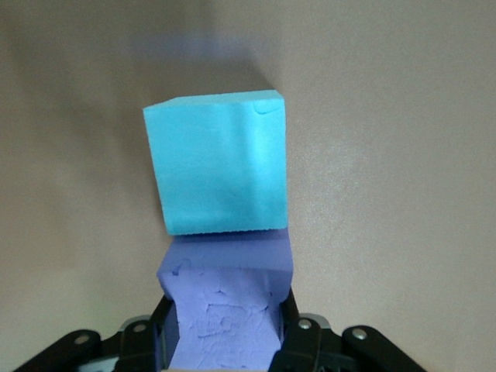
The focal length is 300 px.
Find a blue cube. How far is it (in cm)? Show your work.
Position in the image: (218, 145)
Endpoints: (154, 168), (284, 158)
Size in pixels = √((284 − 154)² + (168 − 158)²) = 130 px
True size ≈ 5.8 cm
Depth = focal length × true size ÷ size in pixels = 300 × 5.8 ÷ 130 = 13.4 cm
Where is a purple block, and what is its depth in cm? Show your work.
Position in the image: (226, 280)
Endpoints: (176, 305), (285, 298)
Size in pixels = √((285 − 176)² + (305 − 298)²) = 109 px
True size ≈ 5.0 cm
Depth = focal length × true size ÷ size in pixels = 300 × 5.0 ÷ 109 = 13.8 cm
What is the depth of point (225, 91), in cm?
17.7
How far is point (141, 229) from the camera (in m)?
0.211
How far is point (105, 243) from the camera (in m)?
0.215
